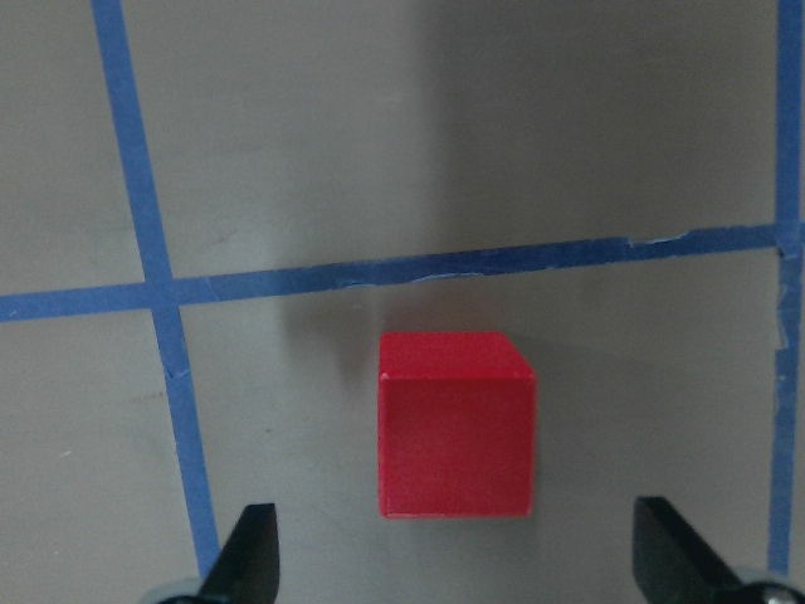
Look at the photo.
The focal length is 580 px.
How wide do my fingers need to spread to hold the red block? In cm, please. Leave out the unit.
4.7
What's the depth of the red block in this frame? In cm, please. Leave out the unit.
17.6
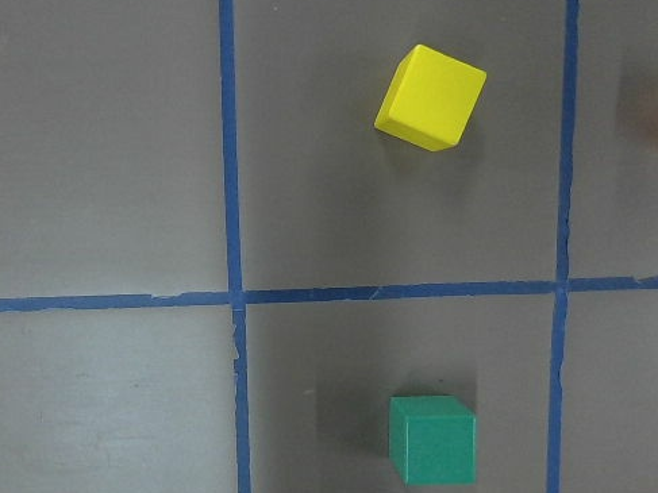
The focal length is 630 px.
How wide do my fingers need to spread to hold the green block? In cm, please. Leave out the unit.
6.1
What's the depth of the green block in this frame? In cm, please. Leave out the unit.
42.7
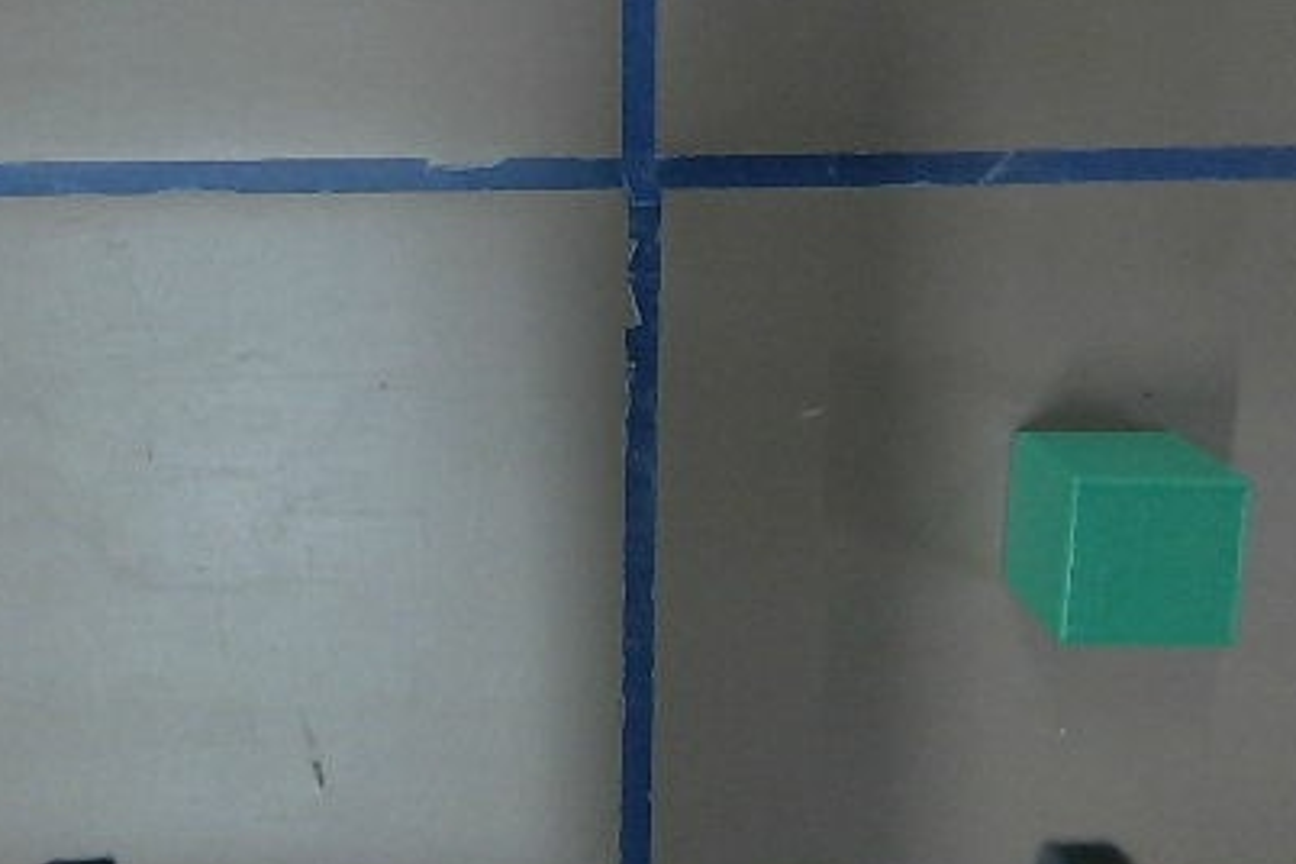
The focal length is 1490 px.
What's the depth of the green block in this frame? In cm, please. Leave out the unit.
40.6
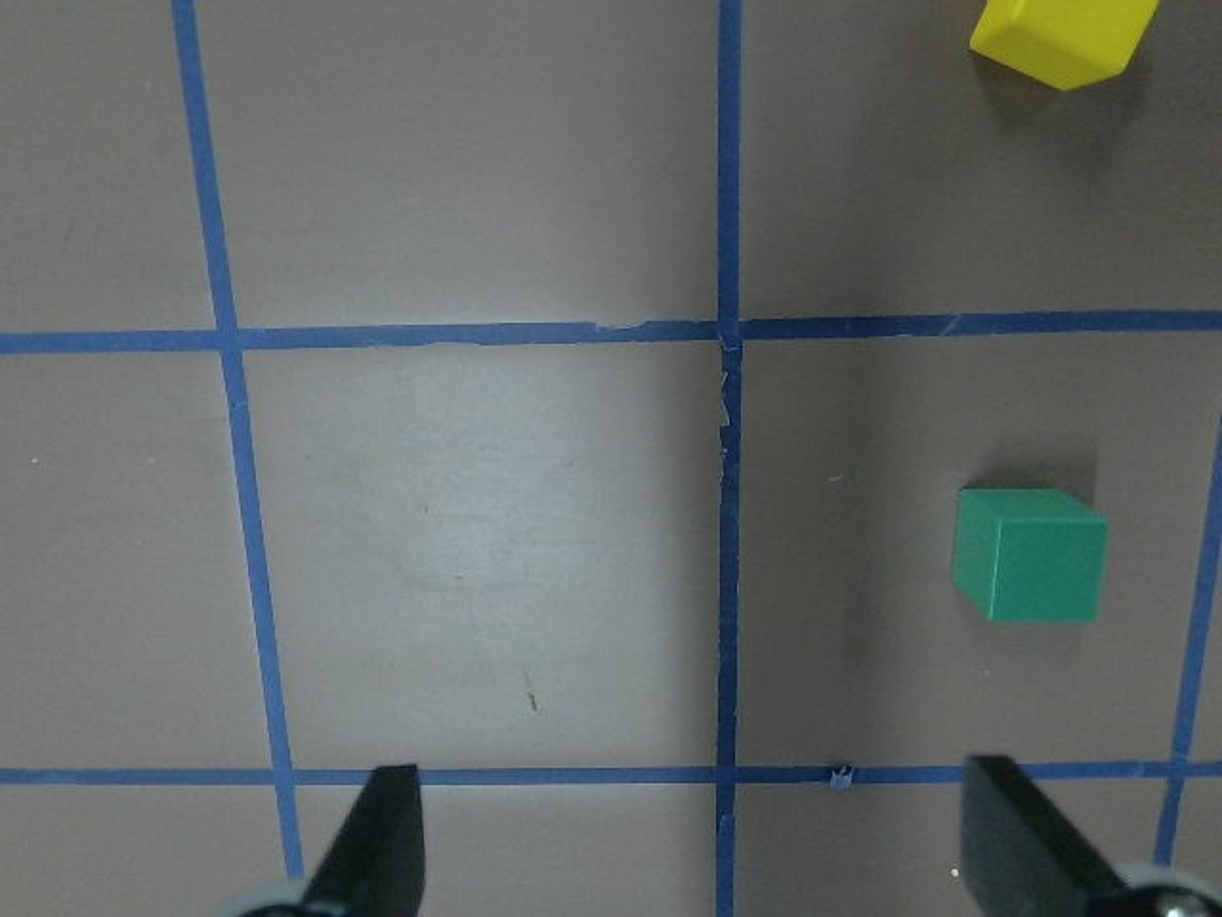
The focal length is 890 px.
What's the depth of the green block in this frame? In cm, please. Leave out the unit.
38.9
